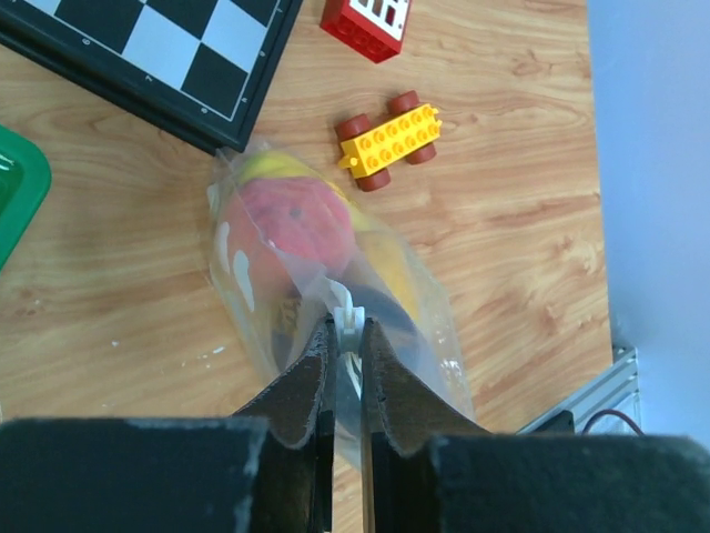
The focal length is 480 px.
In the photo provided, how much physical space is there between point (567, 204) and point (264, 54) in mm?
459

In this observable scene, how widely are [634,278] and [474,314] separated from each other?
0.366m

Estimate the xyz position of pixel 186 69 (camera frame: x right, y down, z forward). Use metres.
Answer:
(-0.103, -0.121, 0.294)

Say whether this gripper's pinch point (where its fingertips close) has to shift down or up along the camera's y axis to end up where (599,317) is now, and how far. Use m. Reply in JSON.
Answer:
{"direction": "down", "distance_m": 0.054}

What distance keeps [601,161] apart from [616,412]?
0.378m

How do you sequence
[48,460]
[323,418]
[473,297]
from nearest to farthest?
[48,460] < [323,418] < [473,297]

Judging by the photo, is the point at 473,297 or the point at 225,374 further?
the point at 473,297

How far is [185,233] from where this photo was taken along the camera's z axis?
1.094 ft

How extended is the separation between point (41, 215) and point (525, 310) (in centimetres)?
49.8

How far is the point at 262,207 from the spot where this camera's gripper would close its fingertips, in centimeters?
9.7

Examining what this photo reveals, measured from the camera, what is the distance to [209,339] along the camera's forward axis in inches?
13.60

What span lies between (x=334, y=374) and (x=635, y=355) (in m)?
0.808

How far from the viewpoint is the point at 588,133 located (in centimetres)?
65.6

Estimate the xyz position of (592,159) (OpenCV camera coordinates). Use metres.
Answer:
(0.330, -0.149, 0.663)

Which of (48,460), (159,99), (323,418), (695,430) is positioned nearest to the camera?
(48,460)

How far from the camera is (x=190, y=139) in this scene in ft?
1.072

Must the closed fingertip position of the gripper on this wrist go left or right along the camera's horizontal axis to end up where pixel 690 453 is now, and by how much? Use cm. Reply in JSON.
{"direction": "right", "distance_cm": 2.5}

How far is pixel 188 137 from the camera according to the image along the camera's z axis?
1.069ft

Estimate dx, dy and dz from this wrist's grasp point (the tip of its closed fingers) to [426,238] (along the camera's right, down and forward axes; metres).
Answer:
(0.071, -0.047, 0.324)

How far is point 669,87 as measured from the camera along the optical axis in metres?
0.640

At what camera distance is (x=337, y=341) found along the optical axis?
124mm

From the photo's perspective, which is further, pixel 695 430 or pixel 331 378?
pixel 695 430

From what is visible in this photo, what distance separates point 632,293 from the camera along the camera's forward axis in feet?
2.412

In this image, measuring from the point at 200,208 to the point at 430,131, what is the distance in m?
0.215

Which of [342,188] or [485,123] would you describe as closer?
[342,188]

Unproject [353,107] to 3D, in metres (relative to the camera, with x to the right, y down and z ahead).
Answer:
(-0.001, -0.138, 0.416)

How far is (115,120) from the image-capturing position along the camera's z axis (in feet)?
1.000
